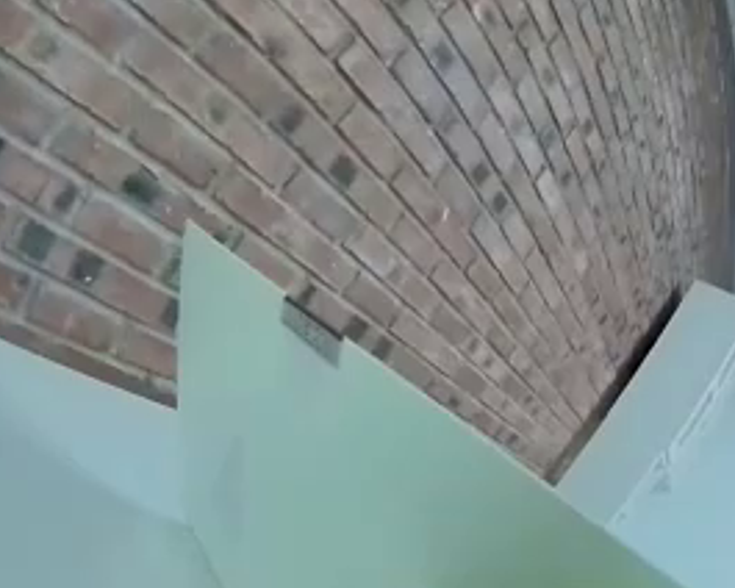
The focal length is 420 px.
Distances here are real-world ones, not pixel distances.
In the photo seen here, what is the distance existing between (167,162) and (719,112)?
5.508ft

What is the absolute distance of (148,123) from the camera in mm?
449

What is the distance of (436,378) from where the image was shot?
33.01 inches

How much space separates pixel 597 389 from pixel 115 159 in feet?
4.908

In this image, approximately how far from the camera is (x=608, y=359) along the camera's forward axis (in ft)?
4.231

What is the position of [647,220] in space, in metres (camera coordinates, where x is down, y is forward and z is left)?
(-0.256, 1.113, -0.825)

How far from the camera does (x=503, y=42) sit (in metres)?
0.652

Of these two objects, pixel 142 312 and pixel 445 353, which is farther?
pixel 445 353

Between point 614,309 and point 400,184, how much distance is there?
36.02 inches

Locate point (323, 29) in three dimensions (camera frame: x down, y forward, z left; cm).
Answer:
(-33.6, 51.2, 6.1)

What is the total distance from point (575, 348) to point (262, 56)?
3.474 feet

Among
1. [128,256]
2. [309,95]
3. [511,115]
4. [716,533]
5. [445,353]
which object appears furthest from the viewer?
[716,533]

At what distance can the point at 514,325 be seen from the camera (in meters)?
0.921

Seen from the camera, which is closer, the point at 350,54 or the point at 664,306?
the point at 350,54

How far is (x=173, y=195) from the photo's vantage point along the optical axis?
0.487 meters

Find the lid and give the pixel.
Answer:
[345, 486]

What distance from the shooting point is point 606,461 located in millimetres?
1214

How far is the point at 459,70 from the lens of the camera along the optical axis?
63.0 cm
